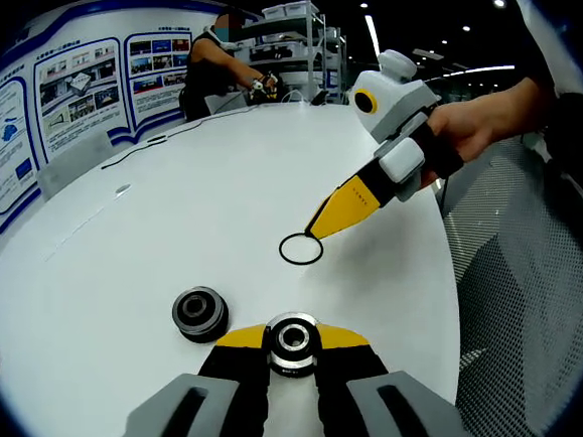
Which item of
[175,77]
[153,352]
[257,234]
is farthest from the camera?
[175,77]

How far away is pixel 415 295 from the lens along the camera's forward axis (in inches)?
6.18

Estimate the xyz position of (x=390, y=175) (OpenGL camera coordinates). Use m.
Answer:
(0.067, 0.030, -0.133)

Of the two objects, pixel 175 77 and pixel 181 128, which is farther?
pixel 175 77

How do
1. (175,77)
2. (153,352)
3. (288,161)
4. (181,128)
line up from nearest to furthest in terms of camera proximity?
1. (153,352)
2. (288,161)
3. (181,128)
4. (175,77)

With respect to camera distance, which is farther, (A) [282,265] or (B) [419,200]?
(B) [419,200]

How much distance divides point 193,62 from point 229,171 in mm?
1230

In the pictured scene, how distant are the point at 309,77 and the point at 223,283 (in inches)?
90.72

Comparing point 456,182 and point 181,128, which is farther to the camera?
point 181,128

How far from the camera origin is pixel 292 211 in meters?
0.265

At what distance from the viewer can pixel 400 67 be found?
0.140 m

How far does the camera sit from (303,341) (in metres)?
0.115

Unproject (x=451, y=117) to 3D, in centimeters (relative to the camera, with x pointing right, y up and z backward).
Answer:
(14.4, 9.3, -13.6)

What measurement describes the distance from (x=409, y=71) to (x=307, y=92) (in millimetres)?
2362

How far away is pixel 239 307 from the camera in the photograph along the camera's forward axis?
15.8 cm

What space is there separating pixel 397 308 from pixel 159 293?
213 mm

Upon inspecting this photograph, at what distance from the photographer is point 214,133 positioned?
27.41 inches

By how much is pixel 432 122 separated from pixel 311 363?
0.203 meters

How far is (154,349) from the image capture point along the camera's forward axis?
0.389ft

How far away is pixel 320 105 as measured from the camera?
1.301m

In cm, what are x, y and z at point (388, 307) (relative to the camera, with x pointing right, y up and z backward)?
(8.0, -7.2, -15.1)

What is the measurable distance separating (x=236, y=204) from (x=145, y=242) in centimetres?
13.3

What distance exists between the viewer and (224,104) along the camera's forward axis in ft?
4.526
